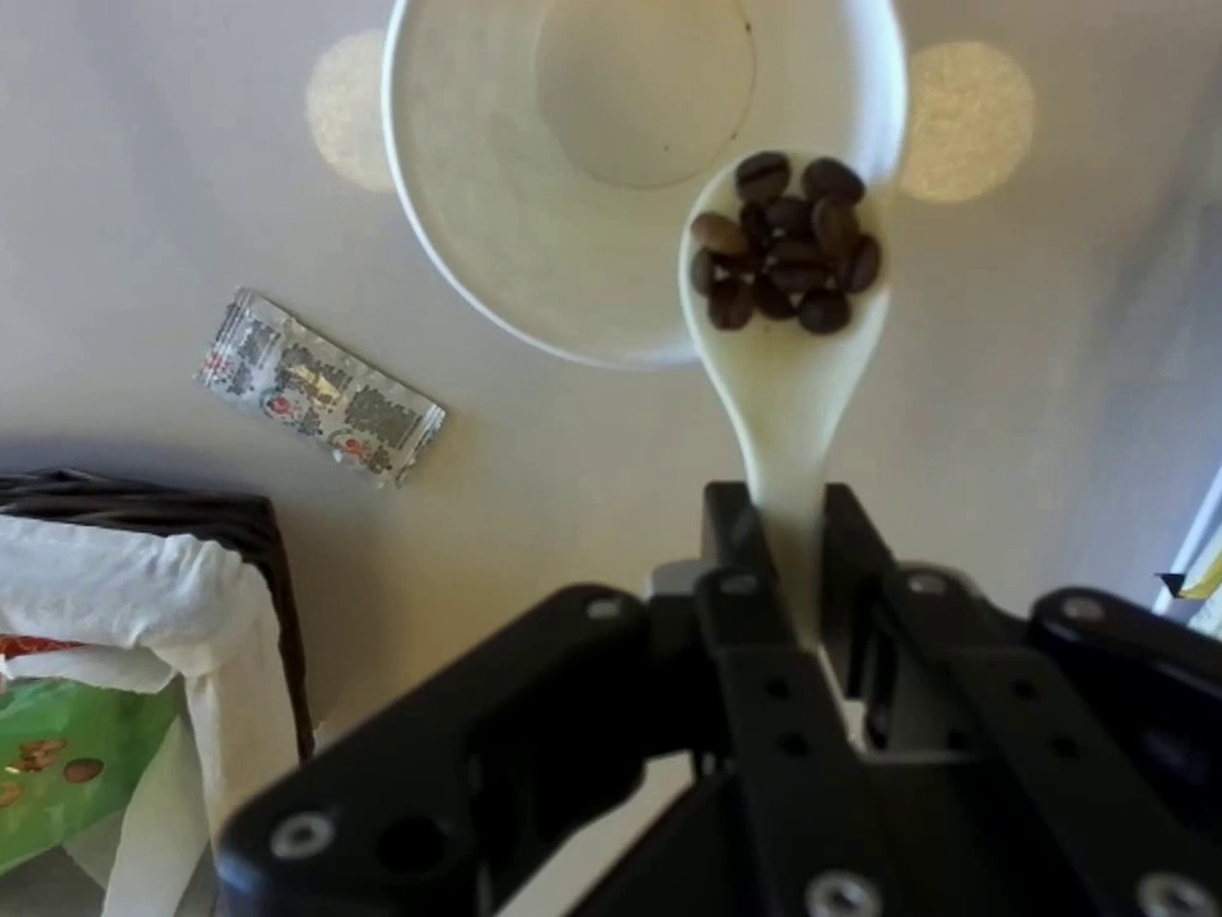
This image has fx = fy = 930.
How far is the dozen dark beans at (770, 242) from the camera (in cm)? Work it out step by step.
Physical span: about 3.2 cm
Edges: (692, 238), (881, 249)
Apparent span = sqrt((881 - 692)^2 + (249 - 238)^2) = 189 px
Depth = focal length * physical span / apparent span = 930 * 3.2 / 189 = 15.7 cm
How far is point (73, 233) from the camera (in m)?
0.28
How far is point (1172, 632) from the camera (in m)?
0.12
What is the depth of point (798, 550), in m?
0.16
